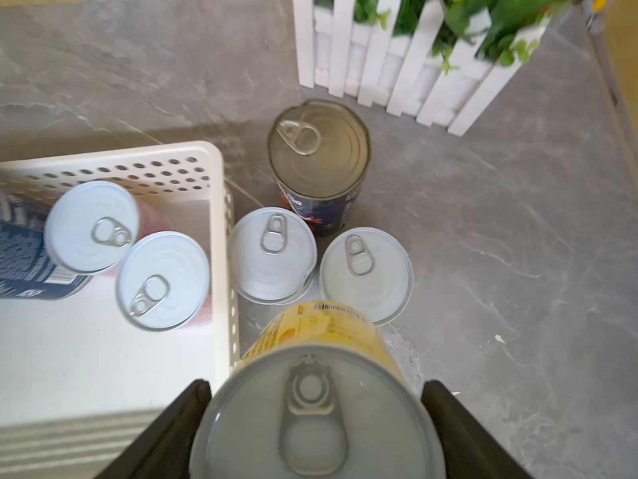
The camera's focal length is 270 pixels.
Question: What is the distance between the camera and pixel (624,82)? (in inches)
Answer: 13.6 in

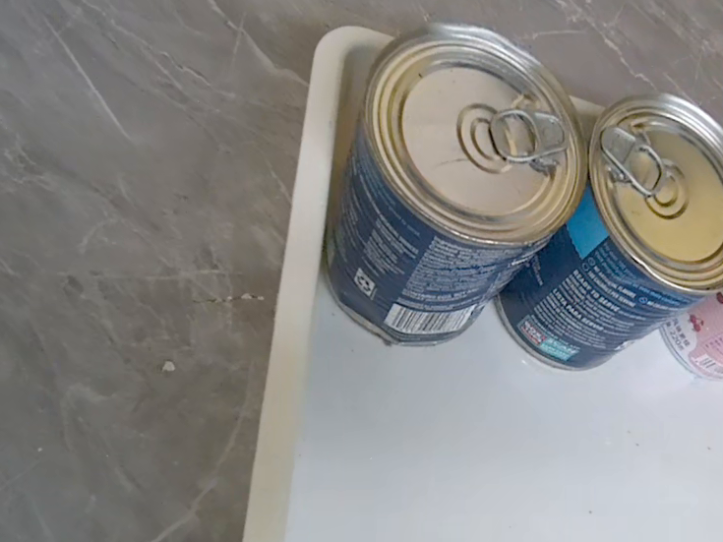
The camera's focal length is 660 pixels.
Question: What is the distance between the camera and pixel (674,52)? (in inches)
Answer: 17.5 in

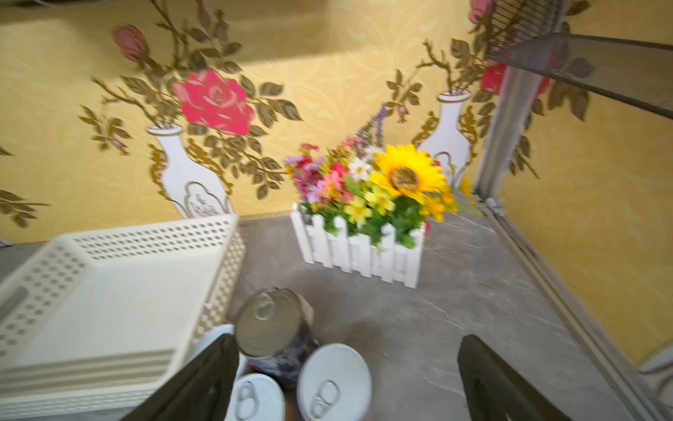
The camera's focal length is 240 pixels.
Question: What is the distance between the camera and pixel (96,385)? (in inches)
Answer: 12.3 in

